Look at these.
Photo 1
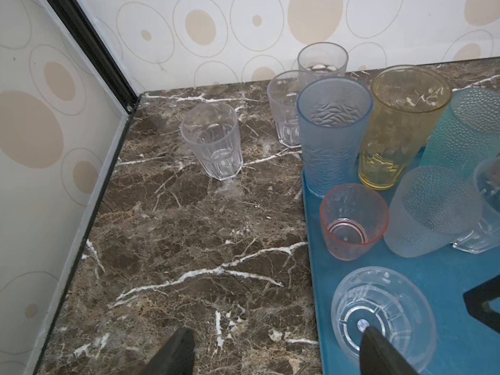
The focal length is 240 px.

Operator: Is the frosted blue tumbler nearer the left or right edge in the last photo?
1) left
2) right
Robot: 2
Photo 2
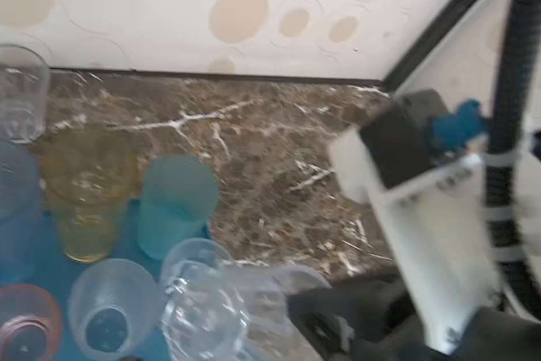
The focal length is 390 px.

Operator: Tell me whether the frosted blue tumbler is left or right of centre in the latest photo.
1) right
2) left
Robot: 2
